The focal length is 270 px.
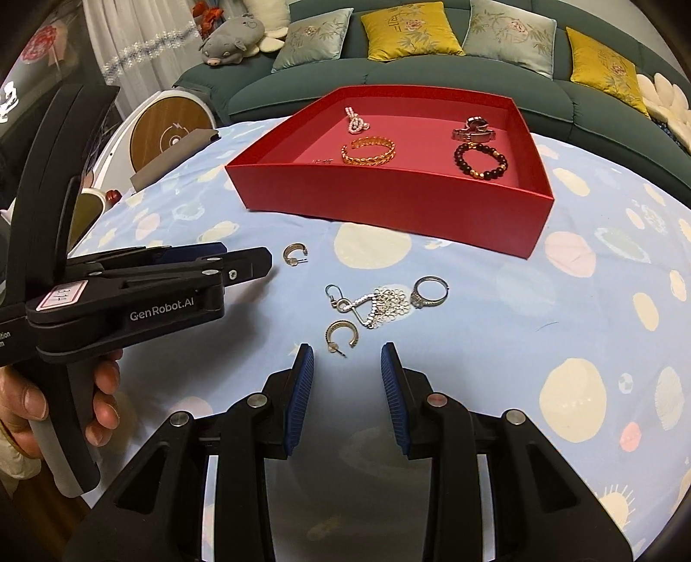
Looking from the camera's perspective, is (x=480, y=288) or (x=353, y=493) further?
(x=480, y=288)

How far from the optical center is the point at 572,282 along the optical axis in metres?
0.13

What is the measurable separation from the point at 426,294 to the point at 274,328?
91mm

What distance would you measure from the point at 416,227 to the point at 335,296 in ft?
0.23

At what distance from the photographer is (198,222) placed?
0.804 feet

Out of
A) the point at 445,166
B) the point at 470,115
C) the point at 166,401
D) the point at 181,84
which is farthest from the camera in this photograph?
the point at 181,84

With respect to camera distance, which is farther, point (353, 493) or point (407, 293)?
point (407, 293)

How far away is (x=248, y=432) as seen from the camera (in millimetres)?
62

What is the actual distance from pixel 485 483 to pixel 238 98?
140.0 cm

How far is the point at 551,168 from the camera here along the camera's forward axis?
0.20 m

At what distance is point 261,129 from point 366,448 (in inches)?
18.18

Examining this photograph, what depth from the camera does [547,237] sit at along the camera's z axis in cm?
15.3

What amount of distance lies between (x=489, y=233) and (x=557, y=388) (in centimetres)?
10.0

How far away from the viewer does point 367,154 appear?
0.844 ft

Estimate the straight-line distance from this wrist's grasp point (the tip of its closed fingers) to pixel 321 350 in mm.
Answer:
17

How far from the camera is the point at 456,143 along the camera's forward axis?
24.9 cm

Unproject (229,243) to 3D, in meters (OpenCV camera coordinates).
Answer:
(-0.099, -0.032, 0.211)

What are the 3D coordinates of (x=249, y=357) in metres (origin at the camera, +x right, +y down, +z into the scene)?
(-0.055, 0.044, 0.143)

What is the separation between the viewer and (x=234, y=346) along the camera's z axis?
149mm

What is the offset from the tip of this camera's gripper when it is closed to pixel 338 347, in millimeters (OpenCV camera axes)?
(-5, -1, 8)

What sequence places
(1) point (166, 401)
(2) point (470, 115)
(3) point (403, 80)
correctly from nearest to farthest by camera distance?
(1) point (166, 401) → (2) point (470, 115) → (3) point (403, 80)

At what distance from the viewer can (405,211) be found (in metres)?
0.16

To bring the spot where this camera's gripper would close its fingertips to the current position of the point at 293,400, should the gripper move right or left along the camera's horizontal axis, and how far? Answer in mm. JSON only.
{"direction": "left", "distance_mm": 19}

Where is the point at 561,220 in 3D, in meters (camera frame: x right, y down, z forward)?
(0.174, -0.048, 0.159)

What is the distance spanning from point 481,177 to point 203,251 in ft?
0.77

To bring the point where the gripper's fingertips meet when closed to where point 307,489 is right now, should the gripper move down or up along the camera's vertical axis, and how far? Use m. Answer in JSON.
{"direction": "down", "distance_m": 0.060}

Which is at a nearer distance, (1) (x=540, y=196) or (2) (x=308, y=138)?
(1) (x=540, y=196)
